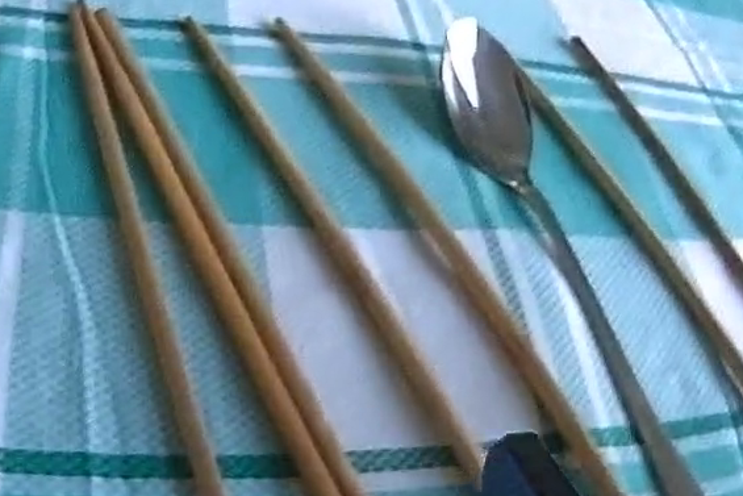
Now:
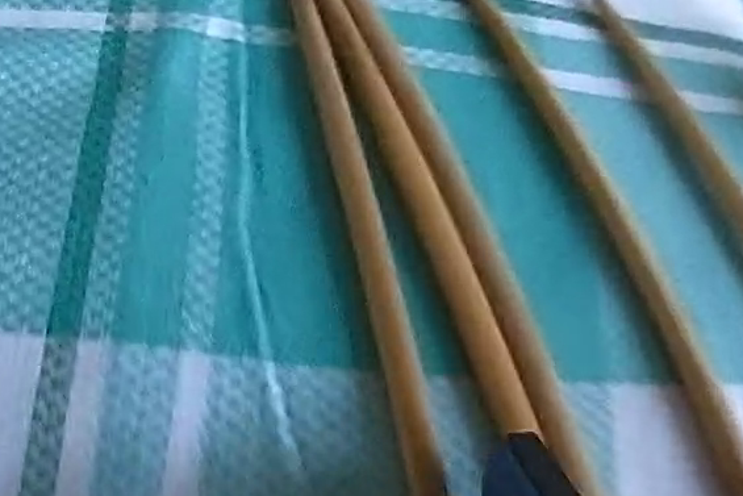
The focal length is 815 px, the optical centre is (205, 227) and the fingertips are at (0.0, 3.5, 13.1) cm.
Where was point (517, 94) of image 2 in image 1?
[213, 81]
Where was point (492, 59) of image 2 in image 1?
[198, 62]
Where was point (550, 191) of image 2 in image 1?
[229, 131]
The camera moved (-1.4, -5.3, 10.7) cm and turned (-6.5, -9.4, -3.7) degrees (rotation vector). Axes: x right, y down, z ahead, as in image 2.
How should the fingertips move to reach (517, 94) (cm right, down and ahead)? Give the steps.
Same point in image 1: (213, 81)
Lens distortion: too large to triangulate
Depth ≈ 16.3 cm
Right of the camera ≈ 6.7 cm
Down from the camera ≈ -2.8 cm
From the fingertips = (right, down, depth) - fingertips = (6.7, -2.8, 16.3) - (0.0, 3.5, 13.1) = (6.7, -6.3, 3.2) cm
Would closing now pinch that exact spot? no
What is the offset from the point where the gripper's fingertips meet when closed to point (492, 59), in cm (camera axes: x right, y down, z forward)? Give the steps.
Same point in image 1: (198, 62)
Lens distortion: too large to triangulate
Depth ≈ 16.8 cm
Right of the camera ≈ 6.3 cm
Down from the camera ≈ -3.7 cm
From the fingertips = (right, down, depth) - fingertips = (6.3, -3.7, 16.8) - (0.0, 3.5, 13.1) = (6.3, -7.2, 3.7) cm
Would closing now pinch that exact spot? no
